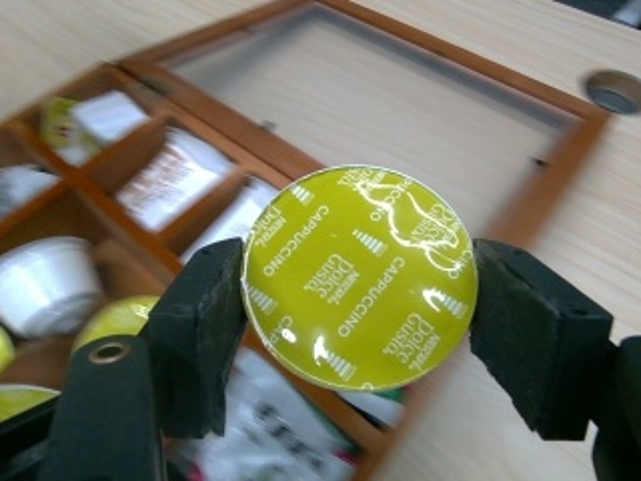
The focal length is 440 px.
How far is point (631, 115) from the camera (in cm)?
29.8
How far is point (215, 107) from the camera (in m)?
0.244
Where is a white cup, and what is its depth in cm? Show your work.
Location: (37, 285)
Edges: (20, 248), (47, 336)
Span in pixels = √((47 - 20)² + (336 - 248)²) = 92 px
Physical span ≈ 4.2 cm
Distance from the camera = focal length × physical span / span in pixels = 440 × 4.2 / 92 = 20.1 cm
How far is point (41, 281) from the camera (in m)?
0.193
